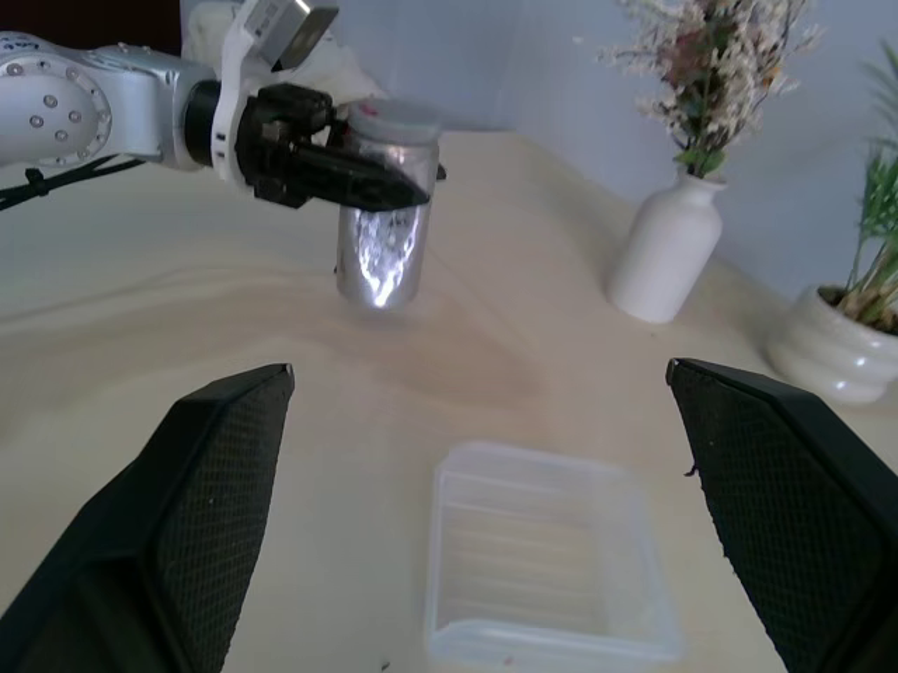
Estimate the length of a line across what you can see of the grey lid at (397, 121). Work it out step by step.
Real span ~ 5.5 cm
Endpoints: (348, 115), (441, 127)
Span in the image = sqrt((441 - 348)**2 + (127 - 115)**2) = 94 px
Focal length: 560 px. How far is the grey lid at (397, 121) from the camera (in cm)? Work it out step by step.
Distance = focal length * real span / span in the image = 560 * 5.5 / 94 = 32.8 cm
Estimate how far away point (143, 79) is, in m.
0.30
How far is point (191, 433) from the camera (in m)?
0.07
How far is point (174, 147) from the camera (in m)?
0.32
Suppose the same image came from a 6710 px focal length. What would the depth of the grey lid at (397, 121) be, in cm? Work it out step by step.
Distance = focal length * real span / span in the image = 6710 * 5.5 / 94 = 392.6 cm
